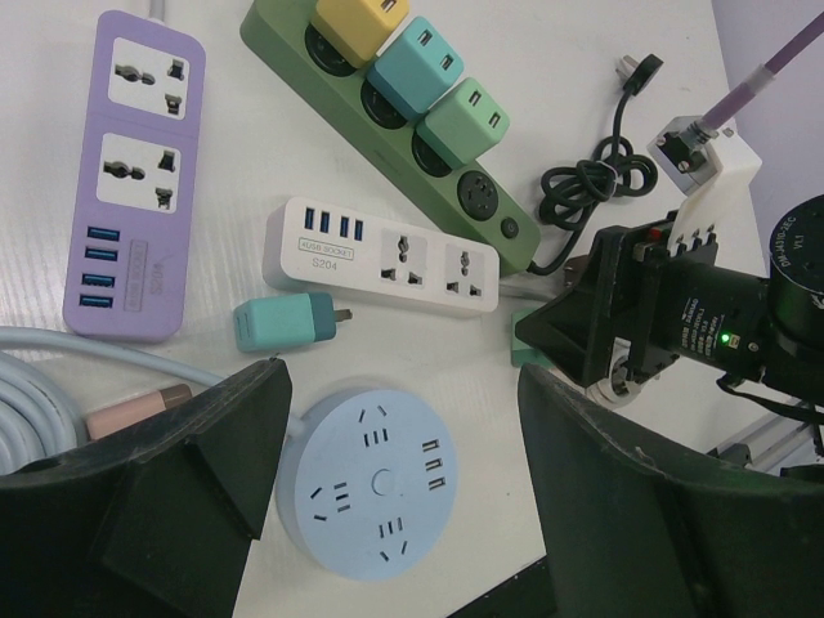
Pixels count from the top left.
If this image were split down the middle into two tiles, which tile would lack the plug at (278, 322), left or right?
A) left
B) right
B
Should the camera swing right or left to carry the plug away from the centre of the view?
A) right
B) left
A
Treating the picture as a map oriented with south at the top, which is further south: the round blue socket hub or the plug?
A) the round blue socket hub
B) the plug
B
